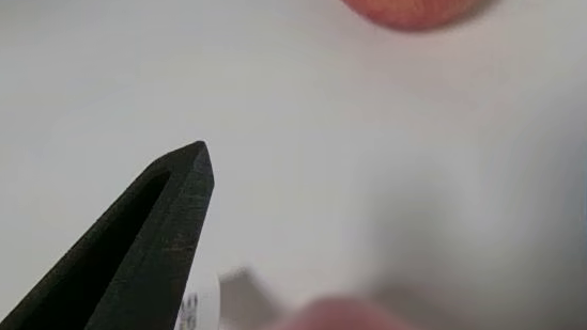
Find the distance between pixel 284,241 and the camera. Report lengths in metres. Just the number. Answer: 0.248
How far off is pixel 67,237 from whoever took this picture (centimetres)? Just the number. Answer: 26.4
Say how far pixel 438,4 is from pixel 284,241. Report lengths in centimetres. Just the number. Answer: 10.0
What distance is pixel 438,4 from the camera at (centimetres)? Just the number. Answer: 24.5
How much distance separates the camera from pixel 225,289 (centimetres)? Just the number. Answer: 24.4
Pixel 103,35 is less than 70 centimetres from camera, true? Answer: yes
